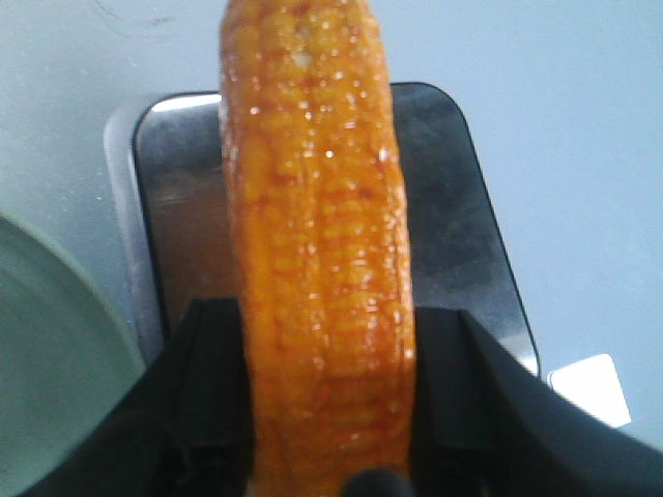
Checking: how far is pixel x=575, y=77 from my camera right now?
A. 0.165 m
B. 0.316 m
B
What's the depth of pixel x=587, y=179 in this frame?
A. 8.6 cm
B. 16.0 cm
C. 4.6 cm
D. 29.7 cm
D
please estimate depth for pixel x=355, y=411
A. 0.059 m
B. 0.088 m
B
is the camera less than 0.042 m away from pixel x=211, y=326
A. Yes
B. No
B
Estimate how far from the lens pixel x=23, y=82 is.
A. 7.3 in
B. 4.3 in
A
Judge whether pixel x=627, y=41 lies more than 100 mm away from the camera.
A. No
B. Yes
B
